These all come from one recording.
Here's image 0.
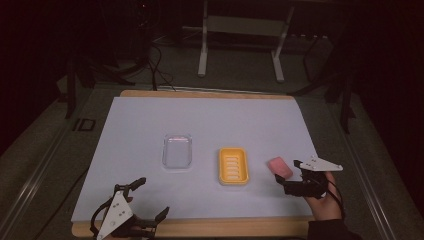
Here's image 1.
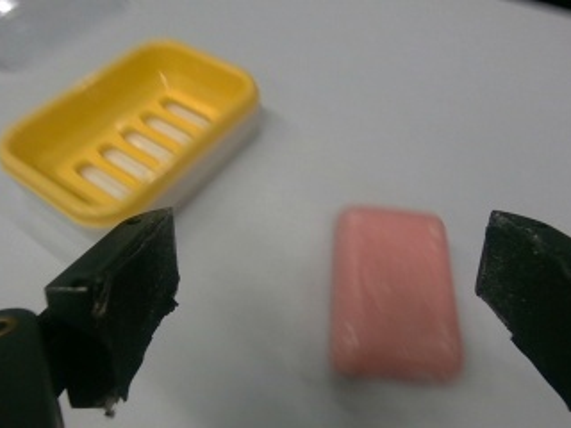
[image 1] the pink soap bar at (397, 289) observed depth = 163 millimetres
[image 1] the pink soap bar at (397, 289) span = 76 millimetres
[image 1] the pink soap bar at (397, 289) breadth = 52 millimetres
